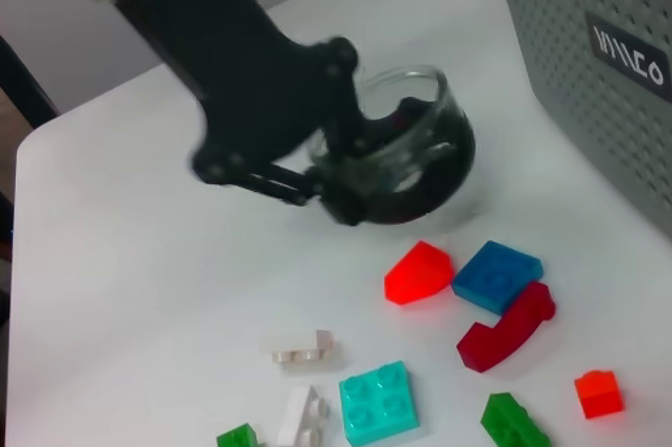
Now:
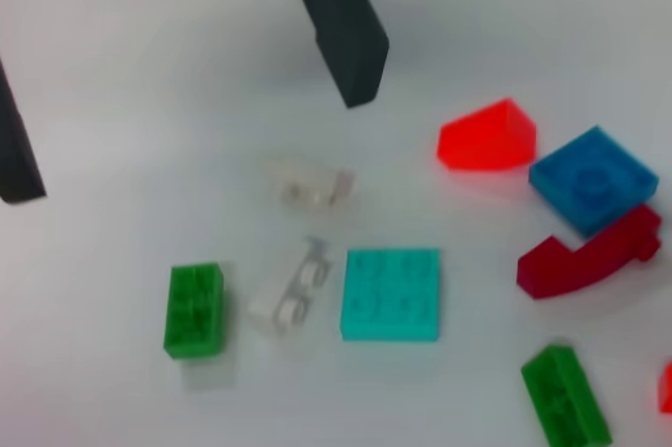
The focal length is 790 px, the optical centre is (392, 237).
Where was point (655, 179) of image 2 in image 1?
[538, 260]
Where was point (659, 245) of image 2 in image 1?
[555, 306]
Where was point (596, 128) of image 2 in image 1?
[489, 242]
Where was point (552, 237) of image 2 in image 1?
[476, 322]
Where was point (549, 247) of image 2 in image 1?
[476, 330]
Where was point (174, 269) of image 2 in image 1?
[218, 438]
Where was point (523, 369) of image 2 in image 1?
[482, 421]
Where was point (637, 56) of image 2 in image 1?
[509, 186]
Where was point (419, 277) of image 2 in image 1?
[392, 383]
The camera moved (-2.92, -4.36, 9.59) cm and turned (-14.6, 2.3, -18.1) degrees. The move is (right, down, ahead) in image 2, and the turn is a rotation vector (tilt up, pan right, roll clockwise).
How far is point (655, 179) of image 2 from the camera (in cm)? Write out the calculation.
In image 1: (538, 260)
Lens distortion: small
Without the rotation = (538, 260) rotated by (14.6, -2.3, 18.1) degrees = (526, 100)
Parallax in x = 526 - 655 = -129 px
Pixels from centre = 526 - 392 = 134 px
Depth = (focal length * move right - pixels from centre * move ahead) / parallax = (790 * (-2.92) - 134 * 9.59) / (-129) = (-2306.8 - 1285.06) / (-129) = -3591.86 / (-129) = 27.8 cm
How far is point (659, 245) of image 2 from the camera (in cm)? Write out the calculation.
In image 1: (555, 306)
Lens distortion: small
Without the rotation = (555, 306) rotated by (14.6, -2.3, 18.1) degrees = (525, 149)
Parallax in x = 525 - 659 = -134 px
Pixels from centre = 525 - 392 = 133 px
Depth = (focal length * move right - pixels from centre * move ahead) / parallax = (790 * (-2.92) - 133 * 9.59) / (-134) = (-2306.8 - 1275.47) / (-134) = -3582.27 / (-134) = 26.7 cm
